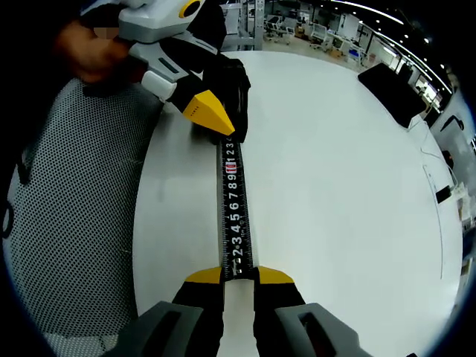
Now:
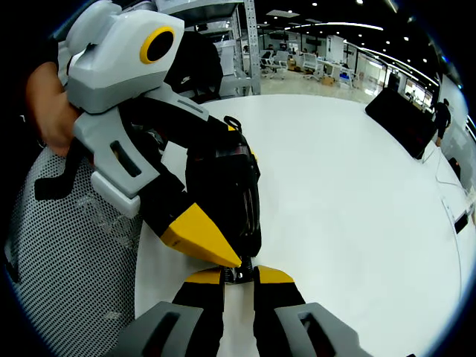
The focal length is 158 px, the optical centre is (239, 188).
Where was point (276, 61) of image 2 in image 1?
[283, 26]
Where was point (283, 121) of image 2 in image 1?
[277, 70]
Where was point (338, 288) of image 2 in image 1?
[312, 183]
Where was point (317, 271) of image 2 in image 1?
[293, 164]
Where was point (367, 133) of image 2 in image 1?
[354, 93]
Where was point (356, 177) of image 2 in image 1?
[334, 115]
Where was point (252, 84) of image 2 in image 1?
[254, 43]
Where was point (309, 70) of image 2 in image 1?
[317, 40]
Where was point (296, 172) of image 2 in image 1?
[281, 102]
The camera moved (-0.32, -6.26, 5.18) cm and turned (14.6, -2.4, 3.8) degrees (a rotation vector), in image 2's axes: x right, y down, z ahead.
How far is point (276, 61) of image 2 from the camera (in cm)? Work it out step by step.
Match in image 1: (283, 26)
Lens distortion: too large to triangulate
Depth by eye ≈ 214.3 cm
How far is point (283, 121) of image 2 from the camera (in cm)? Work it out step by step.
Match in image 1: (277, 70)
Lens distortion: too large to triangulate
Depth by eye ≈ 27.8 cm
